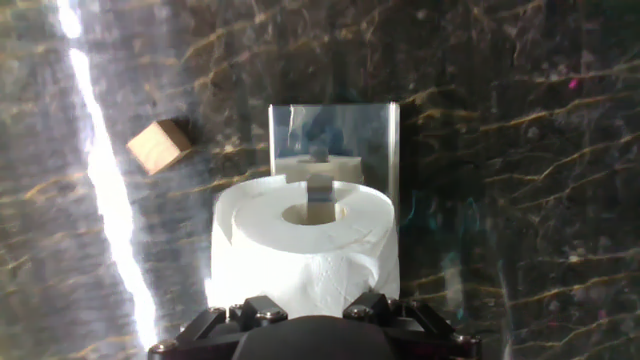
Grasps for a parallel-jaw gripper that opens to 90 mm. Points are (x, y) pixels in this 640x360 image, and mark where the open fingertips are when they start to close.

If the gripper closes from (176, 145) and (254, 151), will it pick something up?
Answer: No

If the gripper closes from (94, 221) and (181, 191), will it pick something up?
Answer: No

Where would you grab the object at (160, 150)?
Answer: [[130, 129], [202, 157]]

